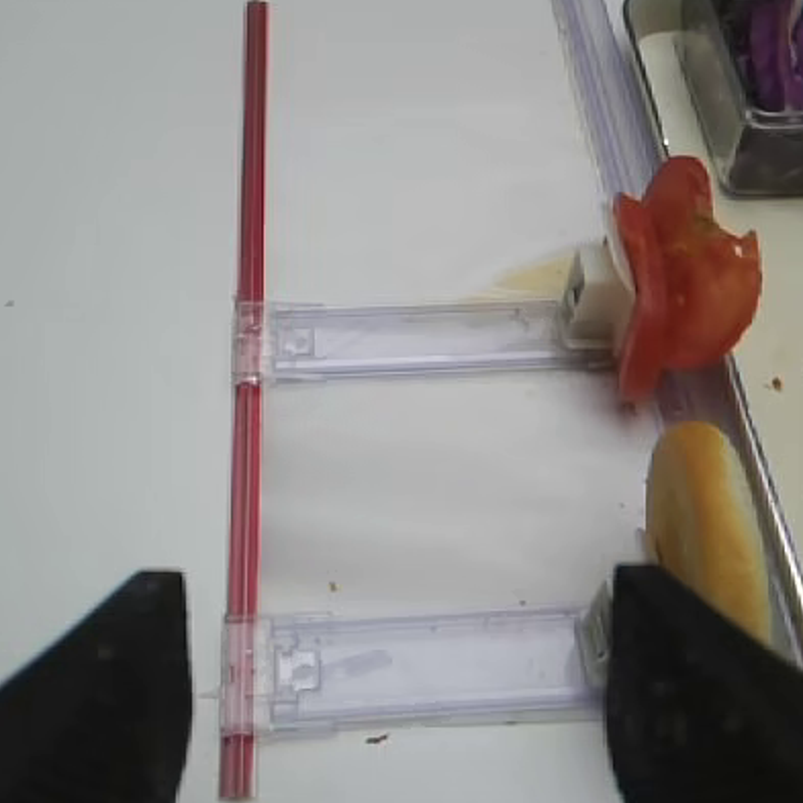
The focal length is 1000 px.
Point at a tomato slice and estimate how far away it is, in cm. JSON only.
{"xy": [648, 325], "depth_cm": 35.0}
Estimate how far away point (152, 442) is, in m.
0.382
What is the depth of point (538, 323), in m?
0.416
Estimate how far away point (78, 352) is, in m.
0.405
